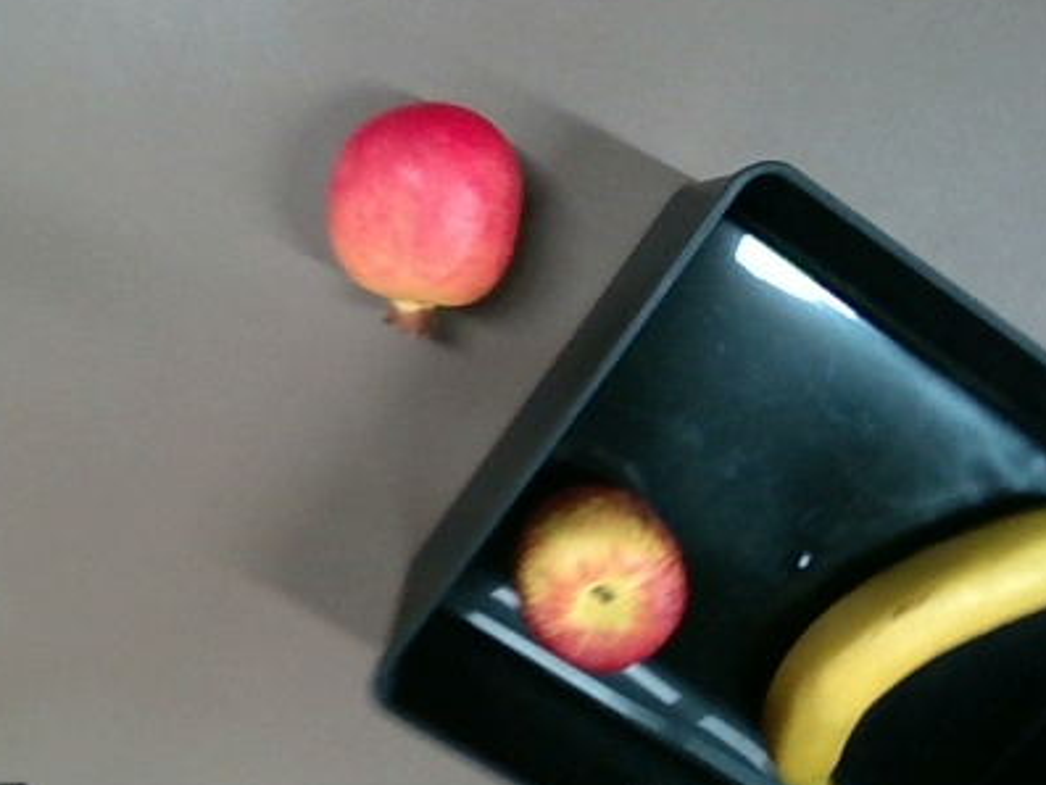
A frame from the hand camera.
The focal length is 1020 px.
<question>Width of the apple seen at [602, 565] please. Tell me briefly.</question>
<answer>6.6 cm or so.</answer>
